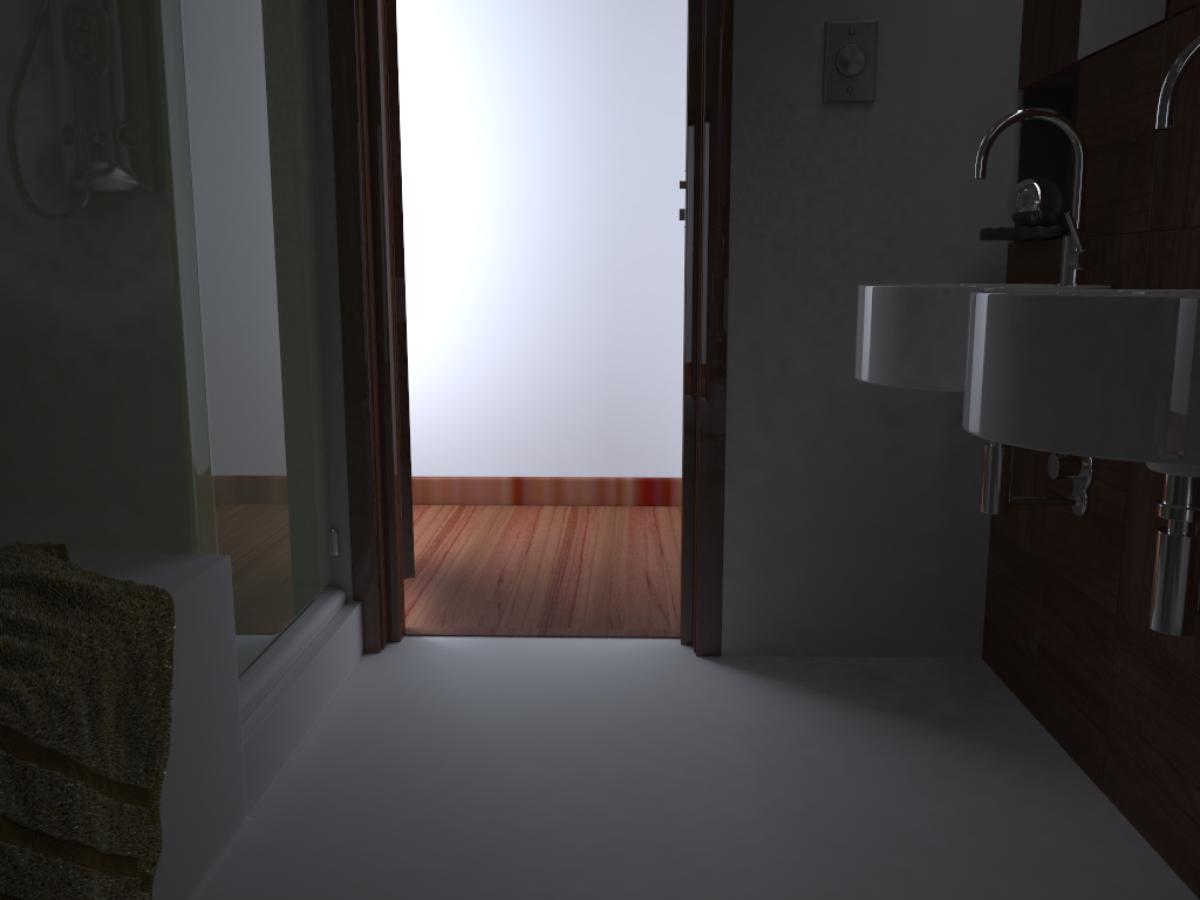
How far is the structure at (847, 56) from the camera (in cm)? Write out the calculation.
Endpoints: (851, 21), (848, 101)
Actual size ≈ 16.9 cm
Size in the image = sqrt((851 - 848)^2 + (101 - 21)^2) = 80 px
Focal length ≈ 1040 px
Depth = focal length * actual size / size in the image = 1040 * 16.9 / 80 = 219.7 cm
